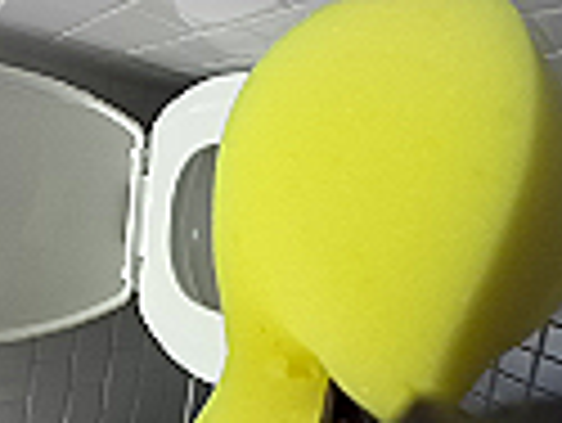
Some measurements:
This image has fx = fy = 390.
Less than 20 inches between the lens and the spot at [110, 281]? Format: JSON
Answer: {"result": false}
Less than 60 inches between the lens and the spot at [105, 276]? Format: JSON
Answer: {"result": true}
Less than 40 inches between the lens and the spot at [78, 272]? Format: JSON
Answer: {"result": true}
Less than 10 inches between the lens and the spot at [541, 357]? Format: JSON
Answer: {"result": false}
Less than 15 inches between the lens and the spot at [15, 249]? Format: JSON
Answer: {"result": false}
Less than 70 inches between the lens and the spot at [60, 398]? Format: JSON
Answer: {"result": true}
